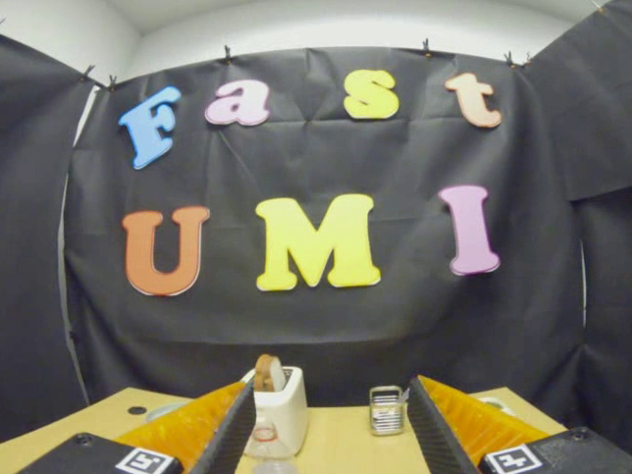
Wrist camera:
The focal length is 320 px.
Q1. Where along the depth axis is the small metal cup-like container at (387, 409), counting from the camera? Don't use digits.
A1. five hundred sixty-five millimetres

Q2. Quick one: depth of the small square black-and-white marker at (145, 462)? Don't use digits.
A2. fifty-six millimetres

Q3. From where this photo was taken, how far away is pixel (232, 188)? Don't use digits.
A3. one thousand eight millimetres

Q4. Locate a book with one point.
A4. no book visible

